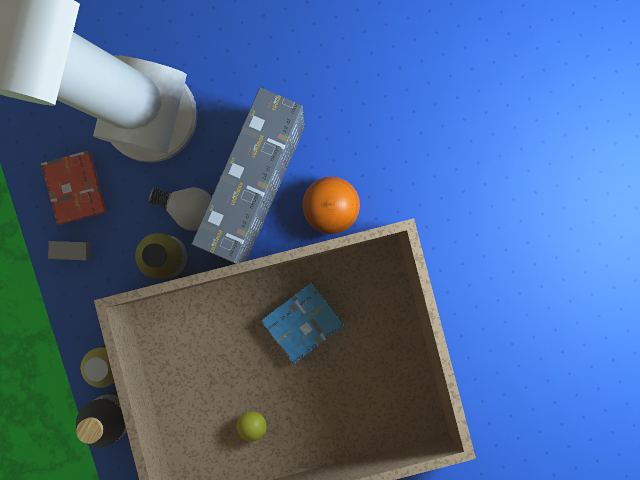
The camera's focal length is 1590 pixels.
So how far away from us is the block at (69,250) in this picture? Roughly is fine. 2.1 metres
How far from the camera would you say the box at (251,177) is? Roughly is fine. 1.9 metres
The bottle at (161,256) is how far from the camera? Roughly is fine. 2.0 metres
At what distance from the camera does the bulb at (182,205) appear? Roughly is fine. 2.1 metres
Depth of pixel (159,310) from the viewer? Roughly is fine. 2.1 metres
